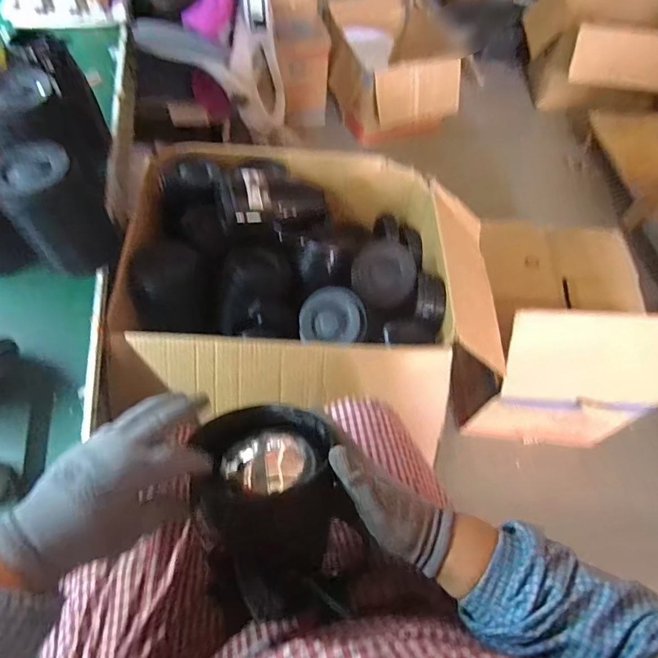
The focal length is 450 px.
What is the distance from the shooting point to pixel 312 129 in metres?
2.236

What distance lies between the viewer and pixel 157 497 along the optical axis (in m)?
0.341

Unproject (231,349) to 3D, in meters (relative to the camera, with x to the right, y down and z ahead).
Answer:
(-0.159, 0.033, 0.729)

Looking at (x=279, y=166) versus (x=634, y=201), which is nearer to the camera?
(x=279, y=166)

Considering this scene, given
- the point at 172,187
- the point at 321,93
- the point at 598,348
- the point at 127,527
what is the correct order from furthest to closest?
the point at 321,93 > the point at 598,348 > the point at 172,187 > the point at 127,527

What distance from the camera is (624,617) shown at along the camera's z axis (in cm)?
31.8

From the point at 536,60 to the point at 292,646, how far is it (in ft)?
9.396

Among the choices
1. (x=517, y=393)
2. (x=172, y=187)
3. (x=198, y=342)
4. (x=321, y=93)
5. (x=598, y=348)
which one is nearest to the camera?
(x=198, y=342)

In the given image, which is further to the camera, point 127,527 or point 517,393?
point 517,393

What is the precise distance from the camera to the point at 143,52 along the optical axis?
1269 millimetres

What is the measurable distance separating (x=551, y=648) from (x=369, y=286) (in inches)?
24.11

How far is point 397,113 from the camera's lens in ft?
6.324

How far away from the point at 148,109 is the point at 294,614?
148.4 cm

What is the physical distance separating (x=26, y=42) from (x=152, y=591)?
2.811 feet

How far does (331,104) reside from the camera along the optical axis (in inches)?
85.82

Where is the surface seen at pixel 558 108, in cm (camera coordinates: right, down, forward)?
(117.3, -112.7, 228.0)

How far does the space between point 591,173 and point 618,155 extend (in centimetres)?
18.2

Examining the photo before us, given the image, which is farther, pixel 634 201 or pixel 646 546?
pixel 634 201

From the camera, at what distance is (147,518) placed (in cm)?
33.8

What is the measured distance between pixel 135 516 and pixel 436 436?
0.535 meters

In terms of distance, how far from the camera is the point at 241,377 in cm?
73.9

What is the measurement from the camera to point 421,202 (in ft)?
3.168

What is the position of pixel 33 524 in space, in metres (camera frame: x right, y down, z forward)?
(-0.192, 0.126, 0.289)
